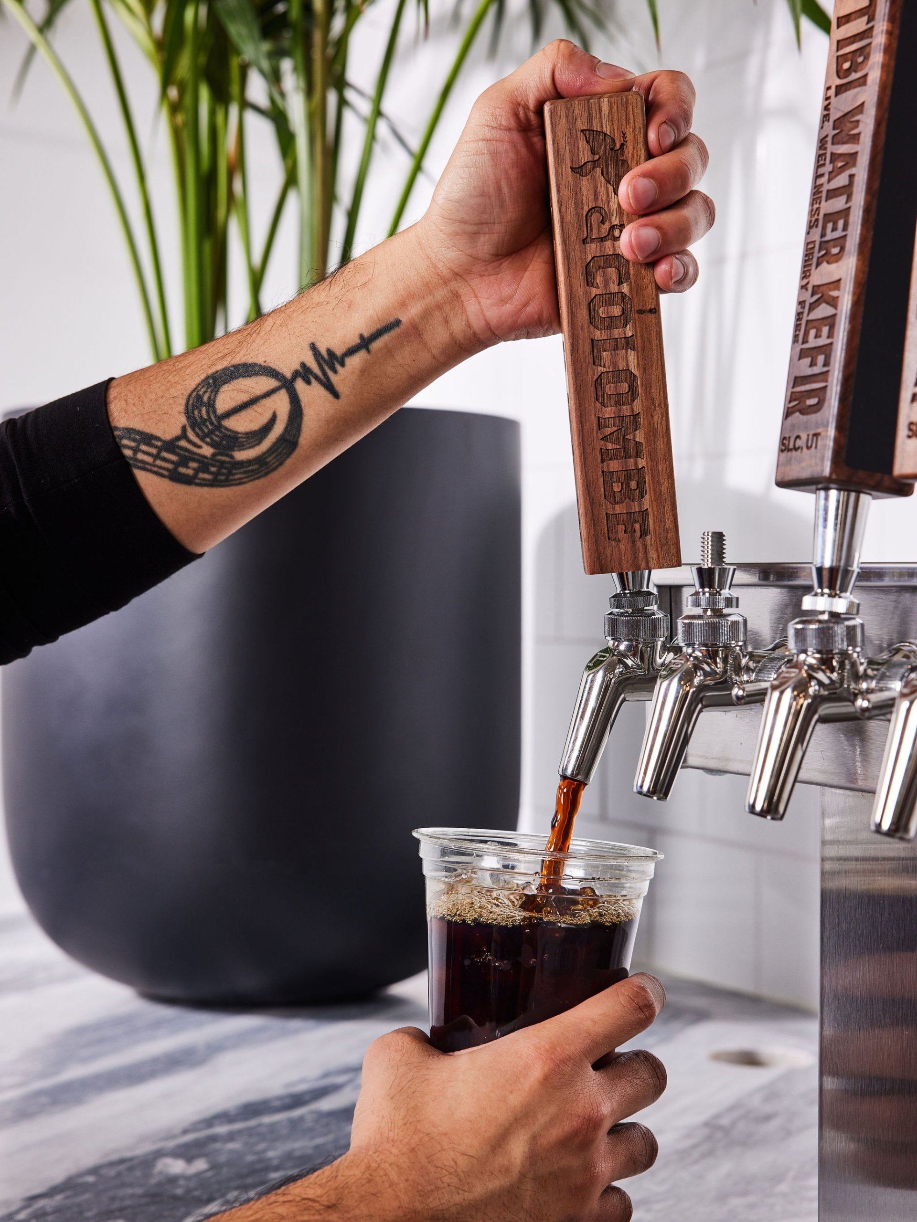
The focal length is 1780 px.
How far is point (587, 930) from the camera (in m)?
0.69
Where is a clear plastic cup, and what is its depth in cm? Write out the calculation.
Location: (523, 928)
Endpoints: (431, 981), (655, 852)
Size in pixels = √((655 - 431)² + (981 - 852)²) = 258 px
Physical size ≈ 10.1 cm
Depth = focal length × physical size / size in pixels = 1780 × 10.1 / 258 = 69.7 cm
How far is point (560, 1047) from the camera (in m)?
0.68
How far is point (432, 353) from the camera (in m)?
0.87
